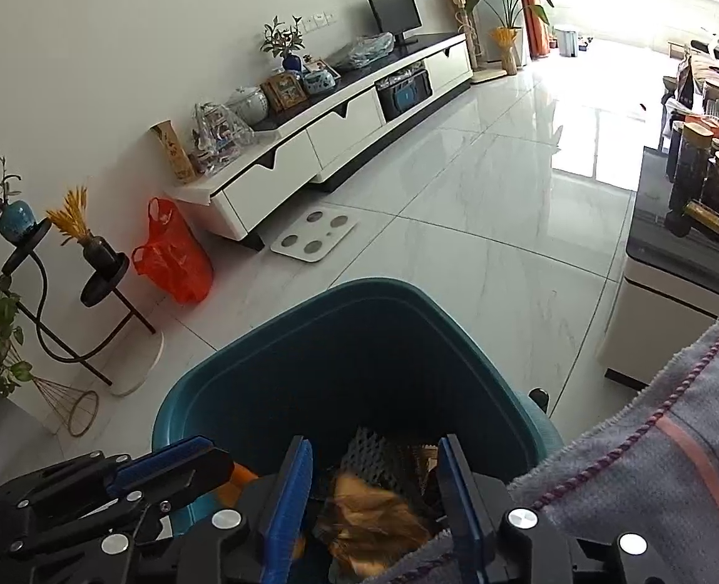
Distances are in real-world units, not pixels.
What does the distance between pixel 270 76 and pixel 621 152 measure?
170.3cm

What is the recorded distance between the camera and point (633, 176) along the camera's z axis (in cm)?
129.6

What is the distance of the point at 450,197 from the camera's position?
145.4cm

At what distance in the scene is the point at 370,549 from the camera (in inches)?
8.91

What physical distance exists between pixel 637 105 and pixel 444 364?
2636 millimetres

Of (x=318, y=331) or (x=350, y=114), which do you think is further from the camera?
(x=350, y=114)

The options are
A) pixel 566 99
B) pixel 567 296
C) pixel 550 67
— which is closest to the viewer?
pixel 567 296

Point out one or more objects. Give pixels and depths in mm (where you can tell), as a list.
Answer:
- TV cabinet [328,131]: 1603 mm
- gold wrapper [372,519]
- orange plastic bag [172,259]: 1353 mm
- white scale [316,234]: 1513 mm

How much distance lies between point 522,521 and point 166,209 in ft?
5.289

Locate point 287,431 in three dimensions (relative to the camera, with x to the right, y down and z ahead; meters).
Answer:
(-0.059, 0.112, 0.295)

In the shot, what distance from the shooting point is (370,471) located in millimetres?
297

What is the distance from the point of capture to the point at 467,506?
77 mm

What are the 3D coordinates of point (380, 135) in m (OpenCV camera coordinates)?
(0.098, -0.794, 1.836)

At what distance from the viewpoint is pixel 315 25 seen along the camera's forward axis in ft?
5.602

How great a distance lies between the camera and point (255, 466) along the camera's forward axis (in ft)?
0.932

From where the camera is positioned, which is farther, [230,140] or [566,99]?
[566,99]

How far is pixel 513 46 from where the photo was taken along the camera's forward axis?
2303 millimetres

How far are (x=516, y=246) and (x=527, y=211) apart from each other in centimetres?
20.8
